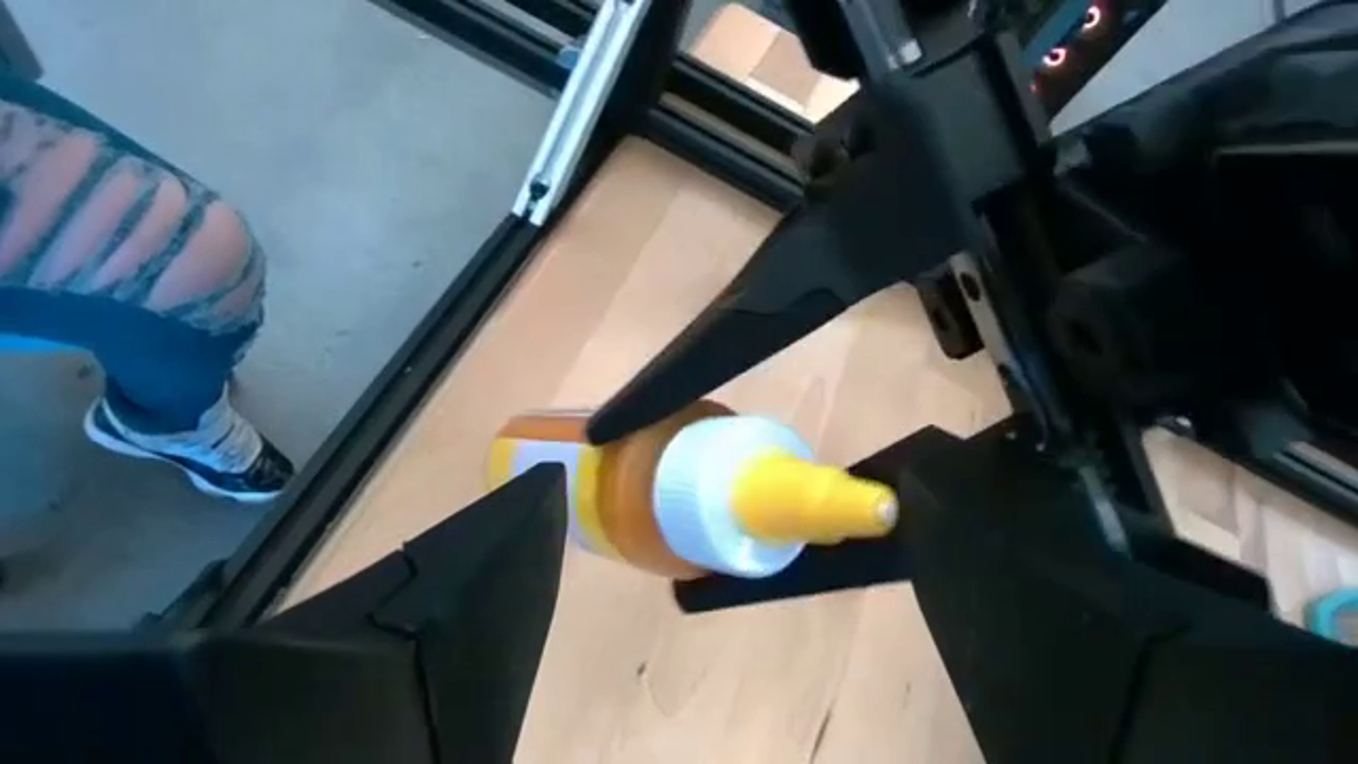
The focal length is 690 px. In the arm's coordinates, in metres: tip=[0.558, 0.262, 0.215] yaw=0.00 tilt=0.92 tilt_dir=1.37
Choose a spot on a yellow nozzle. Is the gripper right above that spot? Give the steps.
Yellow nozzle: pixel (798, 501)
Spot straight below the gripper: (715, 525)
Gap right in the image ≈ 0.009 m
Gap up in the image ≈ 0.000 m
Image right, in the arm's axes = (cos(yaw), sin(yaw)) = (cos(0.00), sin(0.00)) = (1.000, 0.000)
Image up, in the arm's axes = (-sin(yaw), cos(yaw)) = (0.000, 1.000)
Move = gap right · image right + gap up · image up = 0.009 · (1.000, 0.000) + 0.000 · (0.000, 1.000) = (0.009, 0.000) m
Goal = tip + move = (0.558, 0.262) + (0.009, 0.000) = (0.567, 0.262) m
Length of the move = √(0.009² + 0.000²) = 0.009 m
Lined up (within 0.02 m)? 0.009 < 0.02, so yes
